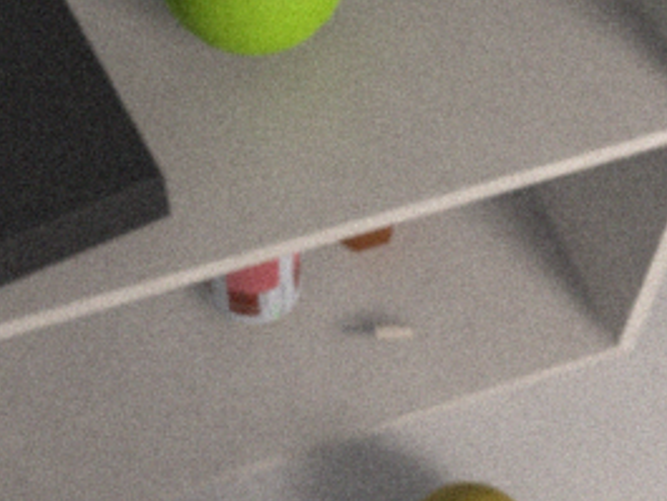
Could you check if the spot at 230,303 is closer to the camera than 35 cm?
[A] No
[B] Yes
[A] No
Could you check if the spot at 265,346 is closer to the camera than 200 cm?
[A] Yes
[B] No
[A] Yes
Could you check if the spot at 184,426 is closer to the camera than 60 cm?
[A] No
[B] Yes
[A] No
Could you check if the spot at 235,411 is closer to the camera than 40 cm?
[A] Yes
[B] No
[B] No
Could you check if the spot at 273,300 is closer to the camera than 40 cm?
[A] No
[B] Yes
[A] No
Could you check if the spot at 96,318 is closer to the camera than 60 cm?
[A] Yes
[B] No
[B] No
What distance is there between the spot at 265,346 and the spot at 273,300?
[A] 1.9 cm
[B] 8.9 cm
[C] 3.1 cm
[D] 5.3 cm
[C] 3.1 cm
Estimate the camera's range to the spot at 612,416.
[A] 53.4 cm
[B] 76.1 cm
[C] 108.5 cm
[D] 154.6 cm
[B] 76.1 cm
